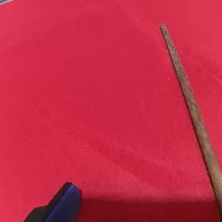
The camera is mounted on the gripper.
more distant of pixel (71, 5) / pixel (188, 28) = pixel (71, 5)
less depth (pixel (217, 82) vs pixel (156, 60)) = pixel (217, 82)
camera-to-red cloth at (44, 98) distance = 6.9 inches
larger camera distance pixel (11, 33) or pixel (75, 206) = pixel (11, 33)
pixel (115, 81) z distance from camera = 6.6 inches
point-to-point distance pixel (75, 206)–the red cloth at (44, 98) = 3.7 inches
